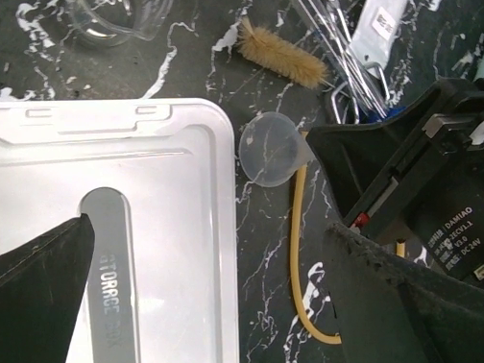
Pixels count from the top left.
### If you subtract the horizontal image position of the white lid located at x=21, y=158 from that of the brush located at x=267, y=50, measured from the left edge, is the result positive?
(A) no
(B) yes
B

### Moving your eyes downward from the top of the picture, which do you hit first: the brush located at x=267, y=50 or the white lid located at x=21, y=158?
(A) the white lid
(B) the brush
B

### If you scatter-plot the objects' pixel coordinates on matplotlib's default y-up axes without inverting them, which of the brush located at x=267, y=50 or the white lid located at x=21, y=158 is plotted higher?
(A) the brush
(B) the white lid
B

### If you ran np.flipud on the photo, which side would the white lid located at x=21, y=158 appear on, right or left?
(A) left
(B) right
A

